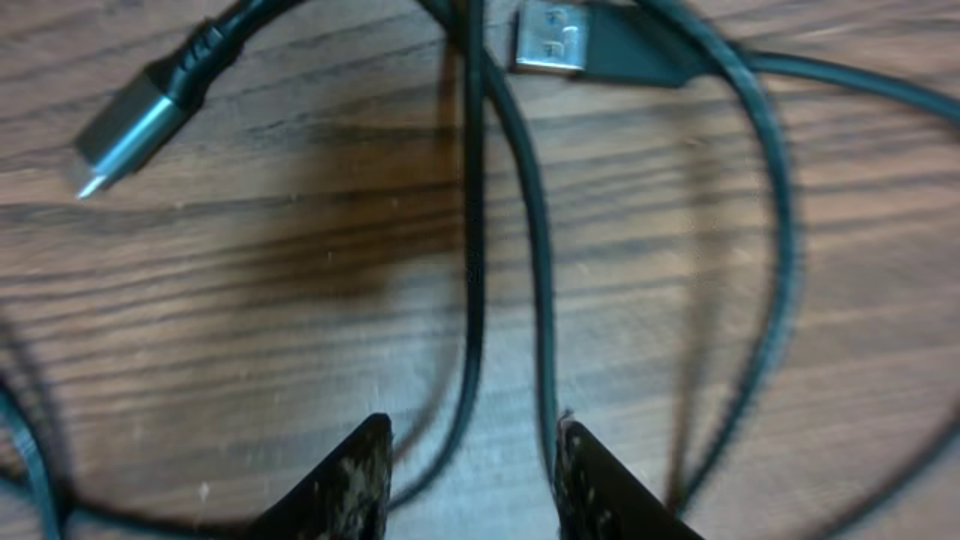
Input: How much should the claw move across and up or down to aim at the silver-collared connector at (x=551, y=23)?
Options: right: 1.5 cm / down: 7.4 cm | right: 1.5 cm / up: 7.4 cm
Output: right: 1.5 cm / up: 7.4 cm
Input: How far back from the lens is the silver-collared connector at (x=551, y=23)?
Options: 25.6 cm | 16.0 cm | 10.0 cm | 41.1 cm
Output: 10.0 cm
